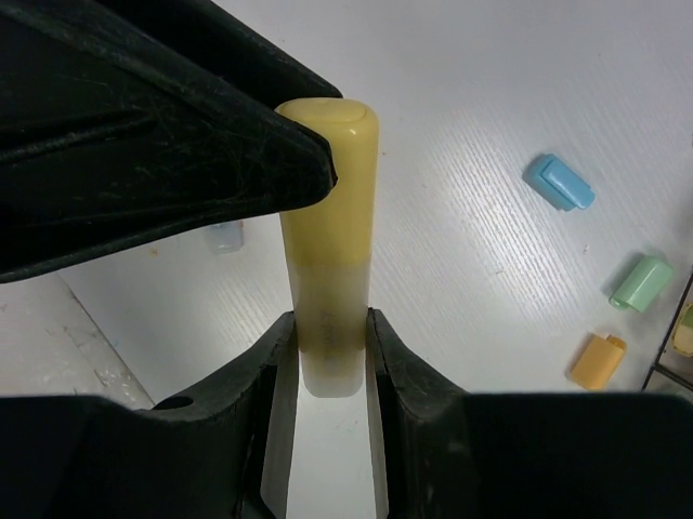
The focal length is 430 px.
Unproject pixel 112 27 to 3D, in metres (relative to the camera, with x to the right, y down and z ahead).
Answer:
(-0.039, -0.039, 0.070)

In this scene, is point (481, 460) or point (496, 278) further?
point (496, 278)

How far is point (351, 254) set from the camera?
11.4 cm

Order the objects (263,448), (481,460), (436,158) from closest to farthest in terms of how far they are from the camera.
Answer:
1. (481,460)
2. (263,448)
3. (436,158)

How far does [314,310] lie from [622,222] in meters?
0.284

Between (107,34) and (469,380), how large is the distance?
0.322 meters

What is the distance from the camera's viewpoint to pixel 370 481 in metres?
0.348

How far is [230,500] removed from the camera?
65 millimetres

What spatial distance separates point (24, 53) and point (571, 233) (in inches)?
12.89

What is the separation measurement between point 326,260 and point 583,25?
0.295 metres

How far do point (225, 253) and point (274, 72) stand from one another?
0.765ft

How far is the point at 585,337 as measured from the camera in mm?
326

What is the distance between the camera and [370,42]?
11.68 inches

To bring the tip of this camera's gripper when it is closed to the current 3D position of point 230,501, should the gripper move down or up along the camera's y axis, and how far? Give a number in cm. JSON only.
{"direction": "down", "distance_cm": 1.8}

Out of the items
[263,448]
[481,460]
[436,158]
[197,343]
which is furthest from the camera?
[197,343]

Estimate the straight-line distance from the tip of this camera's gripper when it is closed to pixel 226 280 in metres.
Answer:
0.195

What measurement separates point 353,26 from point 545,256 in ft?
0.707

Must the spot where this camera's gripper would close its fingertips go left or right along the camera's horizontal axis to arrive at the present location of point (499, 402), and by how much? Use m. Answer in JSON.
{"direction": "right", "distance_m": 0.017}

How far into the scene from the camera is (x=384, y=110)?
30.4 centimetres

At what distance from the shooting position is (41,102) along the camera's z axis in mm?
76

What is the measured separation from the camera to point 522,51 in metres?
0.296

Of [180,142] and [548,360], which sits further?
[548,360]

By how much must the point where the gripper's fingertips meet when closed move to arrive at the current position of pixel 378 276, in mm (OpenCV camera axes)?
(27, -9, 172)

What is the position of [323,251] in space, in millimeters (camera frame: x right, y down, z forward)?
(-7, -3, 112)

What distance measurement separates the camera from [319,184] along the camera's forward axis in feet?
0.287

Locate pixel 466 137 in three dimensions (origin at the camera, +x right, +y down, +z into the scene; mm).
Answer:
(84, -89, 305)

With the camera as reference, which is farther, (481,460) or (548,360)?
(548,360)
